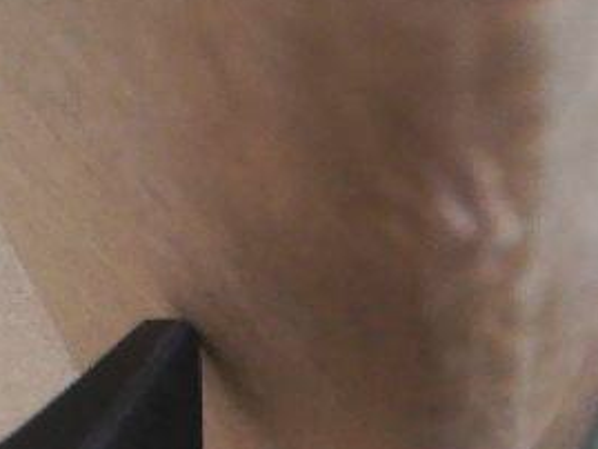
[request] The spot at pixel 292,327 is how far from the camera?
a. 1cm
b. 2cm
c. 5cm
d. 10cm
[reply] d
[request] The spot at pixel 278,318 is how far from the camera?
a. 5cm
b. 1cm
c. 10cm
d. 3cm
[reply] c
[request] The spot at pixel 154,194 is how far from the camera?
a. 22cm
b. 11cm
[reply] b
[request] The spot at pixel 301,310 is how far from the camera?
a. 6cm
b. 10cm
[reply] b
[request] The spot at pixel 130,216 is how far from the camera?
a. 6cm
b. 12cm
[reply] b
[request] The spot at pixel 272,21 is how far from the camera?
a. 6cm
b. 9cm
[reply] a
